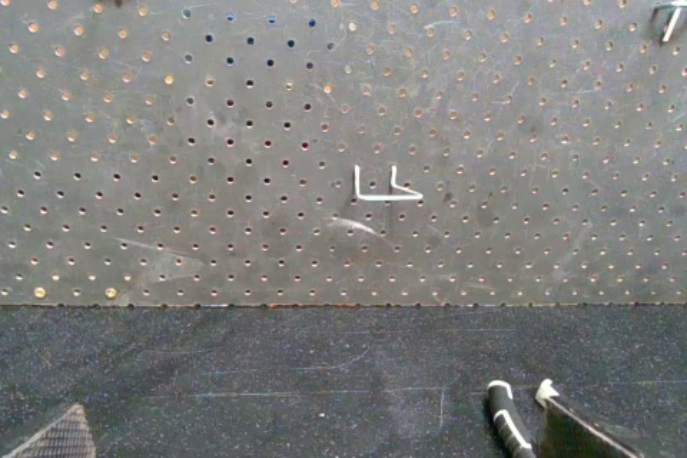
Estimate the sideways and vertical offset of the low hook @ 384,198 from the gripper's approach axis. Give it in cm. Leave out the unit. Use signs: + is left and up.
[-5.2, -3.7]

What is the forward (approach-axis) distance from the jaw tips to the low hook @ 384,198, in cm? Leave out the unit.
25.8

